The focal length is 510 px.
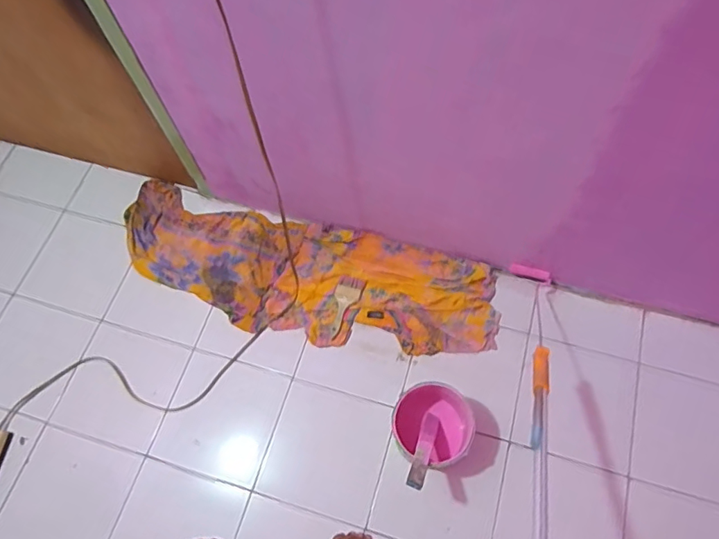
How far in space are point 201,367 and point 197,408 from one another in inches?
4.26

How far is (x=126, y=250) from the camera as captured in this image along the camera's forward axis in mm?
1548

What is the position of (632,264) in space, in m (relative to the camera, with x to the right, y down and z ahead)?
(0.731, -0.012, 1.347)

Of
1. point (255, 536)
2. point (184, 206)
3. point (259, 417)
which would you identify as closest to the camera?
point (255, 536)

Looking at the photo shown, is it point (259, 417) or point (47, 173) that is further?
point (47, 173)

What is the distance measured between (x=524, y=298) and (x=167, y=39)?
3.538 ft

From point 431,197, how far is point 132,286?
0.907 m

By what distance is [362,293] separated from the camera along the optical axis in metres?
1.450

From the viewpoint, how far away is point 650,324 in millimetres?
1378

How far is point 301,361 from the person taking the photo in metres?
1.398

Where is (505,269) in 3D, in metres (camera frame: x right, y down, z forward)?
(0.419, 0.001, 1.457)

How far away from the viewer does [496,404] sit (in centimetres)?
131.4

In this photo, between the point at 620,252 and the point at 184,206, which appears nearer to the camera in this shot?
the point at 620,252

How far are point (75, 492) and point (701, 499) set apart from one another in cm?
155.4

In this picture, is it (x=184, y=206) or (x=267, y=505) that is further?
(x=184, y=206)

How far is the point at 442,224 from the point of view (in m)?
1.390

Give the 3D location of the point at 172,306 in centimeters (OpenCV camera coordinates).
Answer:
(-53.6, 10.6, 147.0)

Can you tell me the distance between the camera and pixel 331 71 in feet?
3.186

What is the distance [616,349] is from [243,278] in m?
1.052

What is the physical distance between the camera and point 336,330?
55.93 inches

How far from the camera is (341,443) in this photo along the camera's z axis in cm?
131.5

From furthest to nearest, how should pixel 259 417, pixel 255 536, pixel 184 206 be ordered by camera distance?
pixel 184 206 > pixel 259 417 > pixel 255 536

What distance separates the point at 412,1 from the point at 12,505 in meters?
1.461
